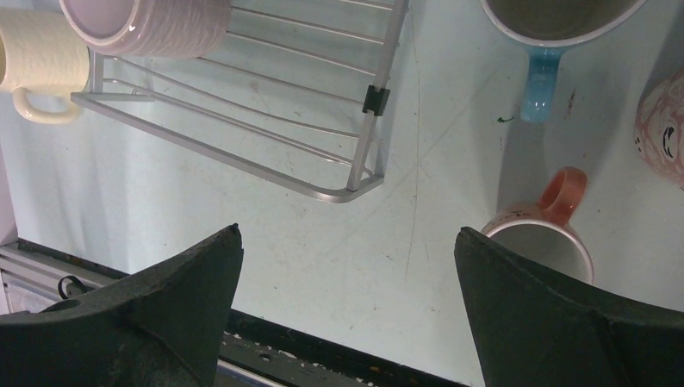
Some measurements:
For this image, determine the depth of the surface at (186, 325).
0.099 meters.
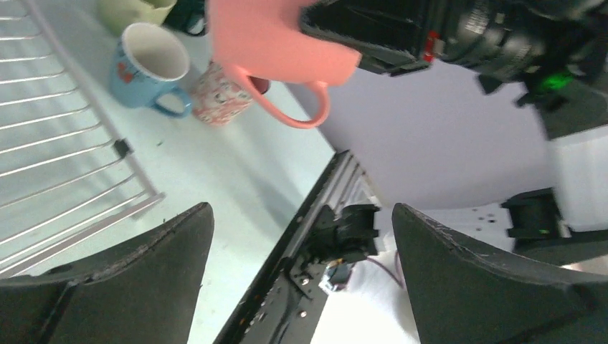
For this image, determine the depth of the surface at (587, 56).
0.232 meters.
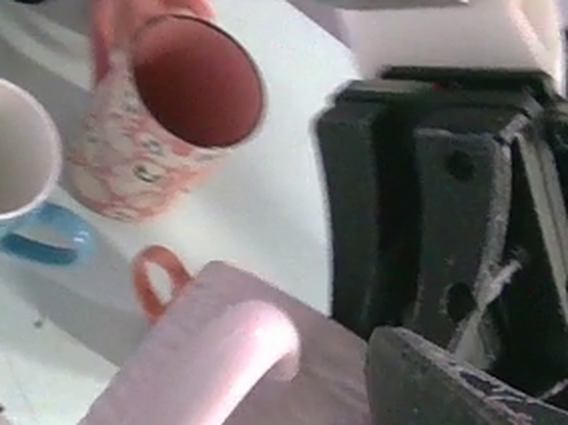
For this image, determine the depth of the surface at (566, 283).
0.223 meters.
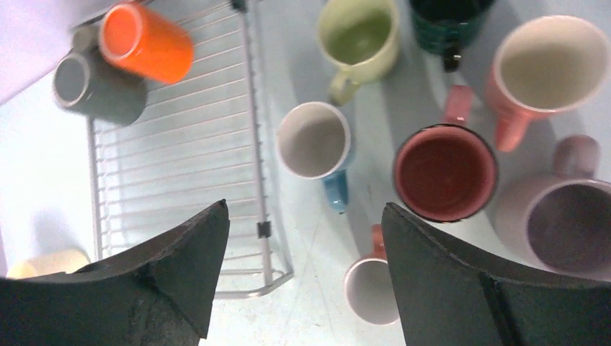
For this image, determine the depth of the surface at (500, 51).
0.271 meters.
